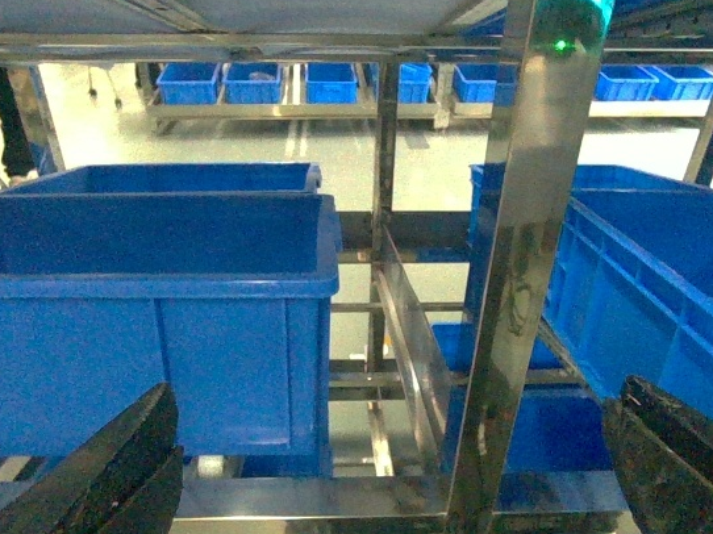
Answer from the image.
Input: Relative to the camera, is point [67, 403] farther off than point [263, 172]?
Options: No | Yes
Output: No
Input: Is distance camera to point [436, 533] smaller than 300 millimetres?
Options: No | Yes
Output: No
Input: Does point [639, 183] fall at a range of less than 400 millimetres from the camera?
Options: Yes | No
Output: No
